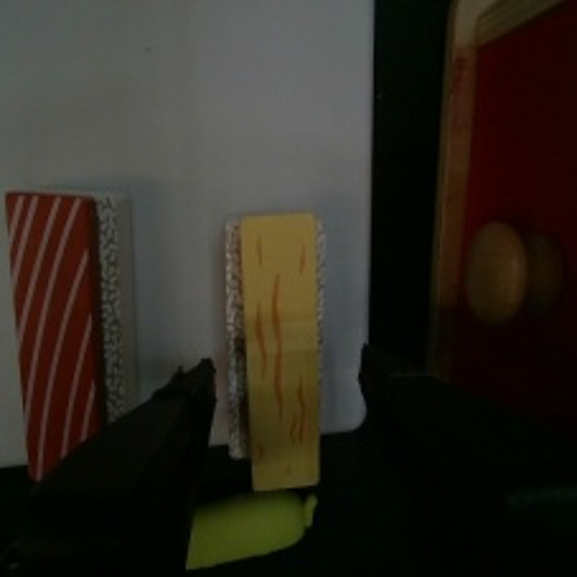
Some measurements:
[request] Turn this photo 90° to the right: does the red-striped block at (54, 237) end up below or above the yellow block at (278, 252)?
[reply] above
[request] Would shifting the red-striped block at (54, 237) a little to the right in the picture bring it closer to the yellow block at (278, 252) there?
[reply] yes
